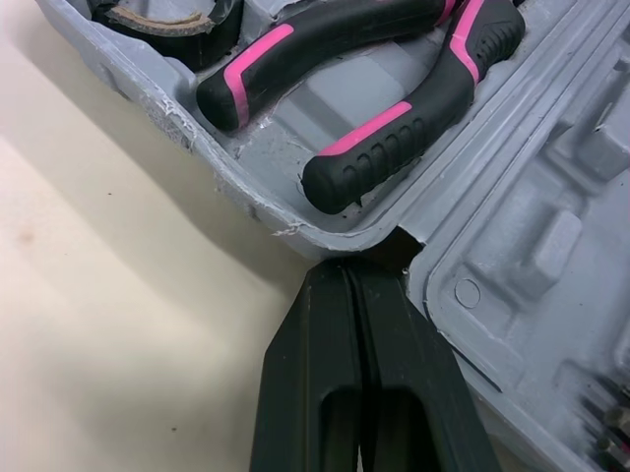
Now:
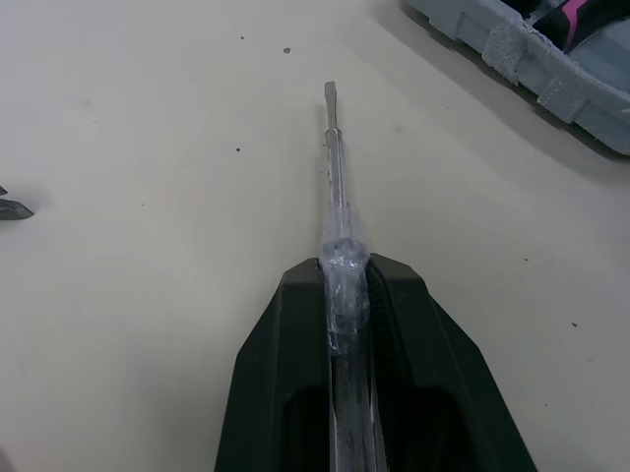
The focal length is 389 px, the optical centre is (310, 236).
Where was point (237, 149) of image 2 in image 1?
out of view
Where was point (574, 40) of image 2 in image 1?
[244, 112]
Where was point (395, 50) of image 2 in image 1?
[49, 108]
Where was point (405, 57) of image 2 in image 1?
[62, 119]
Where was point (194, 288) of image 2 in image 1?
out of view
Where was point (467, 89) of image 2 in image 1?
[140, 166]
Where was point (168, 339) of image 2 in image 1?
out of view
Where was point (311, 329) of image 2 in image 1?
on the gripper
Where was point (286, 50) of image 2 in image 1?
out of view
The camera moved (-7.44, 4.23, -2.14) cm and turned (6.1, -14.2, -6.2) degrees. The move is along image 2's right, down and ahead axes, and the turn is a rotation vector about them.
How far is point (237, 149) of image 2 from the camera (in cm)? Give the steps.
Match in image 1: out of view, so can't triangulate
Estimated depth ~ 13.3 cm
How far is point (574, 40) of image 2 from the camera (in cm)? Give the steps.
Match in image 1: (244, 112)
Lens distortion: too large to triangulate
Estimated depth ~ 12.3 cm
